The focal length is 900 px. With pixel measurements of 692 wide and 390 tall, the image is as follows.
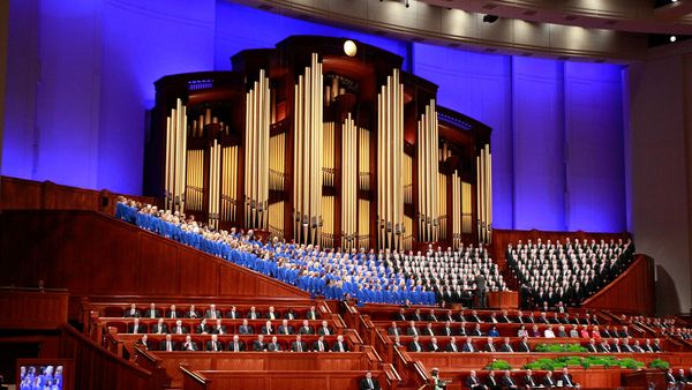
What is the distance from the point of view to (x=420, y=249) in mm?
20391

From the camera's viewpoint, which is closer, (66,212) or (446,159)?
(66,212)

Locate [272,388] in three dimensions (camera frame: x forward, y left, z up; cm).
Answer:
(1114, 91, -239)

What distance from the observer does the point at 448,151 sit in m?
22.0

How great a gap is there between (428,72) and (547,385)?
1221cm

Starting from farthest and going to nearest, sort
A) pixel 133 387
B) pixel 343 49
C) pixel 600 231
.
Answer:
pixel 600 231 → pixel 343 49 → pixel 133 387

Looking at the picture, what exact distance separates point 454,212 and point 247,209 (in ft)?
17.5

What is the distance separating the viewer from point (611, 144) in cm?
2458

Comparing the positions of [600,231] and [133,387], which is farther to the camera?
[600,231]

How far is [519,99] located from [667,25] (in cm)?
438

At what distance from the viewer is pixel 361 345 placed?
12.5 meters

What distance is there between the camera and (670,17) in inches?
817

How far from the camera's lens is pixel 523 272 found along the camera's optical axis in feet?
64.6

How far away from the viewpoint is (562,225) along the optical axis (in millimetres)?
24078

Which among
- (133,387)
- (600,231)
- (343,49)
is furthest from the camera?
(600,231)

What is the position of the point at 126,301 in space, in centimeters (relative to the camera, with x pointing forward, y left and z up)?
(1377, 336, -163)

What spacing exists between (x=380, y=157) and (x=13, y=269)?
30.3 feet

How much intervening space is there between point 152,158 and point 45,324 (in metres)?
6.92

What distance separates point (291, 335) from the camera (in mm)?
12586

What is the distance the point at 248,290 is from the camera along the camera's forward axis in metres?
14.6

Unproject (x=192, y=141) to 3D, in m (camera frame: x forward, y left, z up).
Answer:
(18.41, 3.15, 1.10)

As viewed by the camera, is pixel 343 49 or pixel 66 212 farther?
pixel 343 49

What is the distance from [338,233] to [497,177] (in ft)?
19.7
